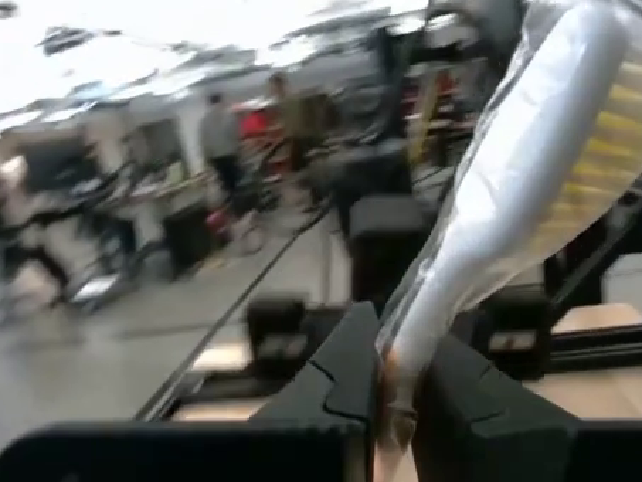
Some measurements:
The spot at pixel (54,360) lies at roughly 126 in from the camera.
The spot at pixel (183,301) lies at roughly 149 in from the camera.
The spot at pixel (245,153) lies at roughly 192 in from the camera.
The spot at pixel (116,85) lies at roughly 181 in from the camera.
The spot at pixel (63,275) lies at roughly 164 in from the camera.
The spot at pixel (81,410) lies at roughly 98 in from the camera.
